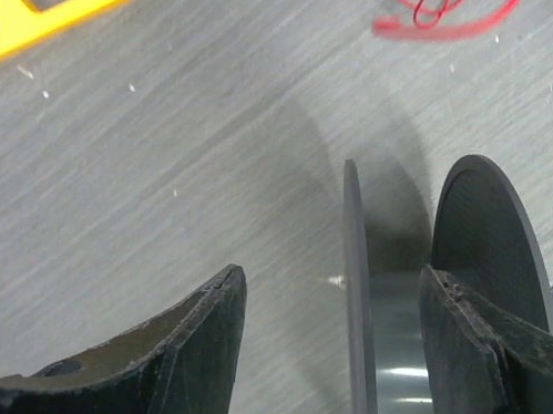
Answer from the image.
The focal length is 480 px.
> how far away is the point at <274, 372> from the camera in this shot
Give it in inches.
Around 14.3 in.
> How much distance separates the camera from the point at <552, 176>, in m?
It's roughly 0.311 m from the lens.
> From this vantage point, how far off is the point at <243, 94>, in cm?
About 32.2 cm.
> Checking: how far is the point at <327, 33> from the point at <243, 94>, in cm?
Straight line: 6.7 cm.
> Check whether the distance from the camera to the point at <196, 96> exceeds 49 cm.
no
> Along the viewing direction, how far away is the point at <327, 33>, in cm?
That's 30.8 cm.
